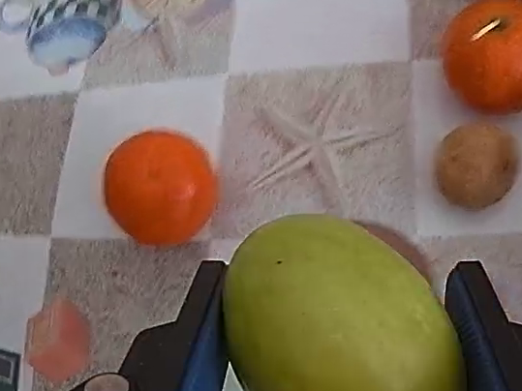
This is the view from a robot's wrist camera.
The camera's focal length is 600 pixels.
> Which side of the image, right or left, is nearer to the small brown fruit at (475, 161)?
right
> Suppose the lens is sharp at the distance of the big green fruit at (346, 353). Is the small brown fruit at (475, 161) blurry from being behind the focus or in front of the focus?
behind the focus
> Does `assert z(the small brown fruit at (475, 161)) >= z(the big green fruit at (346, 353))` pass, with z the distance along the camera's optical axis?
yes
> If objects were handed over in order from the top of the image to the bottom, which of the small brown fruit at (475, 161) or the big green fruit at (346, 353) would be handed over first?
the small brown fruit
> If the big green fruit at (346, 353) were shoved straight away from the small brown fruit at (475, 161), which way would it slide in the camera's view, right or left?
left
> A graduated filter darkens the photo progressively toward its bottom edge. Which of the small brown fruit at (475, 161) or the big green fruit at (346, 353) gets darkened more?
the big green fruit
